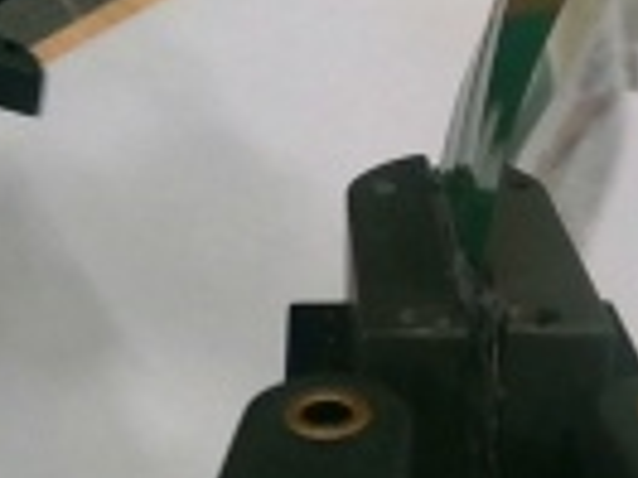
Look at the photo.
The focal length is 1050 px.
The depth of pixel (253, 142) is 36.6 cm.
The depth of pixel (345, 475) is 6.7 cm.
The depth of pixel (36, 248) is 36.3 cm.
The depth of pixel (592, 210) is 31.7 cm.
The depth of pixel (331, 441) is 7.0 cm.
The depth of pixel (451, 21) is 37.5 cm.
